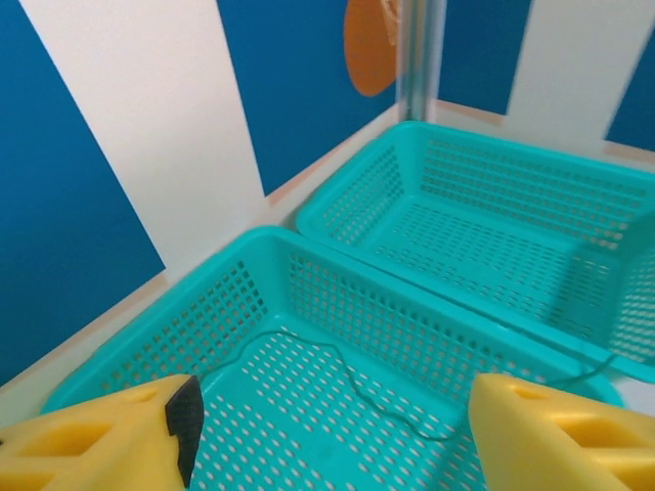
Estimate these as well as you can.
**Guess how far the spot at [524, 213] is from the lens. Reply in plain English.**
The z-distance from the camera to the spot at [524, 213] is 0.514 m.

**Guess how far the spot at [349, 92] is from the lens. Reply in plain English.**
The z-distance from the camera to the spot at [349, 92] is 0.463 m.

**Guess how far the spot at [136, 145] is from the lens. Reply in plain English.**
The z-distance from the camera to the spot at [136, 145] is 0.294 m.

**Guess how far the spot at [604, 302] is from the lens. Reply in plain English.**
The z-distance from the camera to the spot at [604, 302] is 0.434 m.

**Guess how far the spot at [155, 436] is from the lens. Reply in plain English.**
The z-distance from the camera to the spot at [155, 436] is 0.073 m.

**Guess how far the spot at [115, 23] is from the lens. Reply in plain English.**
The z-distance from the camera to the spot at [115, 23] is 0.251 m.

